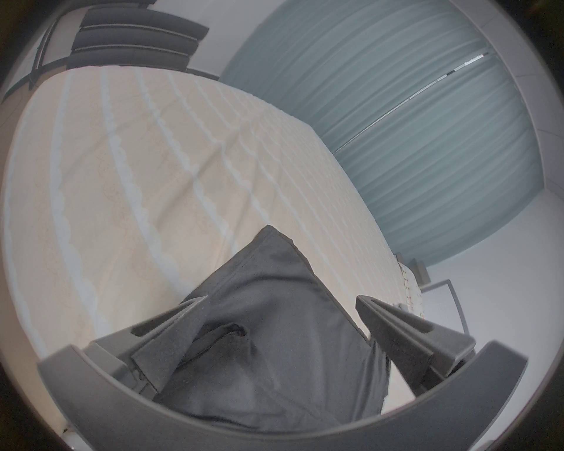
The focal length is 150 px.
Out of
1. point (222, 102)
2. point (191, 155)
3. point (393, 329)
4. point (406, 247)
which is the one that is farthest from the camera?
point (406, 247)

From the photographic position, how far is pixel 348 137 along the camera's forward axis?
119.2 cm

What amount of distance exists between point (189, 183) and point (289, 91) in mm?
1680

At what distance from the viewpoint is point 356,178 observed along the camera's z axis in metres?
1.325

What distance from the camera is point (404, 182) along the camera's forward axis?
3.750 feet

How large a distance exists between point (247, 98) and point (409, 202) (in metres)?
1.579

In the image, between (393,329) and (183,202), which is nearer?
(393,329)

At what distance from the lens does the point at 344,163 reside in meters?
1.308

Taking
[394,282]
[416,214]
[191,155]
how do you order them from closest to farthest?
[191,155] < [394,282] < [416,214]

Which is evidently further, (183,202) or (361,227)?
(361,227)

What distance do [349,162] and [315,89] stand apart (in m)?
0.767

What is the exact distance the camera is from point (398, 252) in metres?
1.491

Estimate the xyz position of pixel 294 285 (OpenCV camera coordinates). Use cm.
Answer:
(1.8, 8.2, 20.3)

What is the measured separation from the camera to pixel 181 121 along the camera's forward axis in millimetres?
192

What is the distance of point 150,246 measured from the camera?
109mm

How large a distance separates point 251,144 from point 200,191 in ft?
0.643

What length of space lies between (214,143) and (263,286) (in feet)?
0.767

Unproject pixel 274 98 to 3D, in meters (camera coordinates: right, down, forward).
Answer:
(-0.077, -1.339, 1.313)

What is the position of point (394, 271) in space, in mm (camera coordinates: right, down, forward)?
(784, 319, 883)

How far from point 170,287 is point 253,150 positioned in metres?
0.285

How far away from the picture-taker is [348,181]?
1.019 meters

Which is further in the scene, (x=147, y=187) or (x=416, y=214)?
(x=416, y=214)

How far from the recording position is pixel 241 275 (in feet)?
0.512
